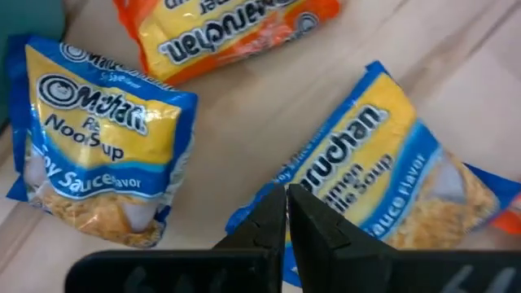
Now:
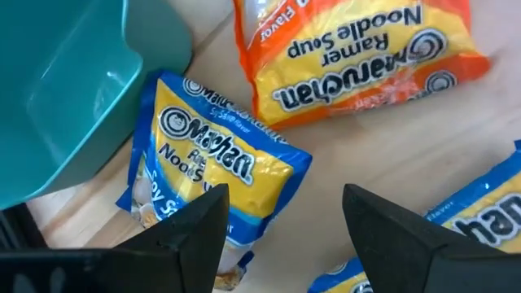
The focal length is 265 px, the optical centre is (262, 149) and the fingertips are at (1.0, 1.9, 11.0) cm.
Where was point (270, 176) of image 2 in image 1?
[162, 121]
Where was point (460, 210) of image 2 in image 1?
[332, 127]
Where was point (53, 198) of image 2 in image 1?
out of view
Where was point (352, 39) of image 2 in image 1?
out of view
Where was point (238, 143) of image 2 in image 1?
[129, 98]
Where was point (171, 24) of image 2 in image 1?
out of view
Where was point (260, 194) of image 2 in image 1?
[157, 141]
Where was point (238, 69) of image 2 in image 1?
[120, 27]
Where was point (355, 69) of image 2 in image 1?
[232, 15]
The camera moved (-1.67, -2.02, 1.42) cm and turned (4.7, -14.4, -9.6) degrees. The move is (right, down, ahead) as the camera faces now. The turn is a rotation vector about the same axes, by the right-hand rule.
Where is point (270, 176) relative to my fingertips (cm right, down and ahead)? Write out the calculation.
Match in image 1: (162, 121)
Lens distortion: small
Without the rotation = (162, 121) rotated by (-4.7, 14.4, 9.6) degrees = (237, 134)
Disparity in y = 134 - 176 = -42 px
Pixels from centre = 134 - 149 = -15 px
Depth = (focal length * move down - pixels from centre * move ahead) / disparity = (265 * (-2.02) - (-15) * 1.42) / (-42) = (-535.3 - (-21.3)) / (-42) = -514 / (-42) = 12.2 cm
Right of the camera = (x - centre x) * depth / focal length = (270 - 262) * 12.2 / 265 = 0.4 cm
Down from the camera = (y - centre y) * depth / focal length = (176 - 149) * 12.2 / 265 = 1.2 cm
Offset = (right, down, depth) - fingertips = (0.4, 1.2, 12.2) - (1.0, 1.9, 11.0) = (-0.6, -0.7, 1.2) cm
Would the fingertips close on that exact spot? maybe
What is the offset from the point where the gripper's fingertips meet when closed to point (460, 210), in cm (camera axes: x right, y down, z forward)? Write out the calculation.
Match in image 1: (332, 127)
Lens distortion: small
Without the rotation = (332, 127) rotated by (-4.7, 14.4, 9.6) degrees = (411, 167)
Disparity in x = 411 - 460 = -49 px
Pixels from centre = 411 - 262 = 149 px
Depth = (focal length * move right - pixels from centre * move ahead) / disparity = (265 * (-1.67) - 149 * 1.42) / (-49) = (-442.55 - 211.58) / (-49) = -654.13 / (-49) = 13.3 cm
Right of the camera = (x - centre x) * depth / focal length = (460 - 262) * 13.3 / 265 = 9.9 cm
Down from the camera = (y - centre y) * depth / focal length = (210 - 149) * 13.3 / 265 = 3.1 cm
Offset = (right, down, depth) - fingertips = (9.9, 3.1, 13.3) - (1.0, 1.9, 11.0) = (8.9, 1.2, 2.3) cm
Would the fingertips close on that exact spot? no
